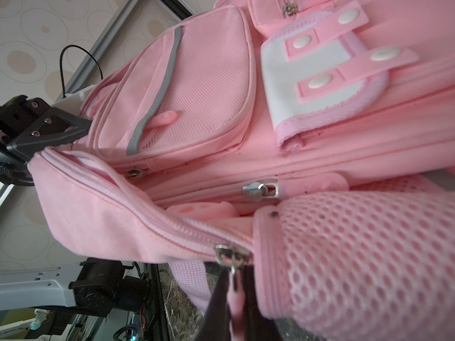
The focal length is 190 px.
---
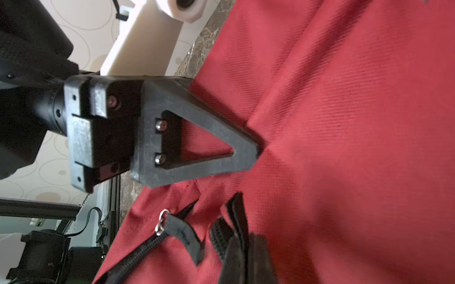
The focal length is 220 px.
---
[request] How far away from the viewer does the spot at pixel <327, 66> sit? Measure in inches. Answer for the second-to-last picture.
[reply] Approximately 4.3 inches.
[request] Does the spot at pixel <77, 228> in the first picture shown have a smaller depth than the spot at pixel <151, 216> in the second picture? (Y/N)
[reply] Y.
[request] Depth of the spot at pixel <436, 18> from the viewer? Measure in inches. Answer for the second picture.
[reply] Approximately 2.7 inches.
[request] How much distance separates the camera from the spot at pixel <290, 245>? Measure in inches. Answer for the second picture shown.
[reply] Approximately 4.0 inches.
